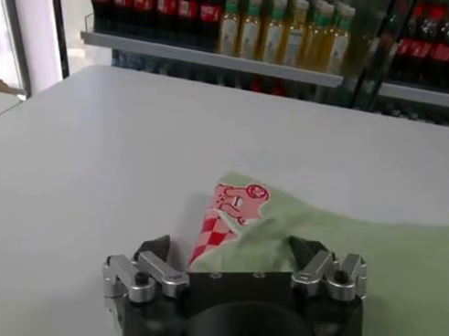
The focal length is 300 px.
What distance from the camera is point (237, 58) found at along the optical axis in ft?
3.26

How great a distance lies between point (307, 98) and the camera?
1.28 m

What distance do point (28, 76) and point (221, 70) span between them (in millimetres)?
1262

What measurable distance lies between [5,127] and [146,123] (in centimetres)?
15.8

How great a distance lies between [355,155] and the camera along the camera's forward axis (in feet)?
1.34

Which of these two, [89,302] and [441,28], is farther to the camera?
[441,28]

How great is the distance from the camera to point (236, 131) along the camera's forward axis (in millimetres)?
412

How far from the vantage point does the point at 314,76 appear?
1008mm

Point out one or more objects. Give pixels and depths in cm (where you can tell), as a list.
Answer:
- logo [231, 212]
- green fabric [405, 274]: 24.7 cm

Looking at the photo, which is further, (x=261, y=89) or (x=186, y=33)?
(x=261, y=89)

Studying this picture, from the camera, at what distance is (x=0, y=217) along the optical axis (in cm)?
23.0

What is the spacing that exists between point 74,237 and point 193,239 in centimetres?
9.2

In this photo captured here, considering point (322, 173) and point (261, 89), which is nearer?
point (322, 173)

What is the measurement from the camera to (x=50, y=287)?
7.55 inches

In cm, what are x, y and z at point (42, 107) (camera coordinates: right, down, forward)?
(-23.8, -7.9, 38.3)

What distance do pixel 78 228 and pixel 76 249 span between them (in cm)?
2.1

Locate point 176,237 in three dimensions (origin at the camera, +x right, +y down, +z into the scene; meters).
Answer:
(-0.039, 0.057, 0.245)

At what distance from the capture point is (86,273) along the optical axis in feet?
0.67
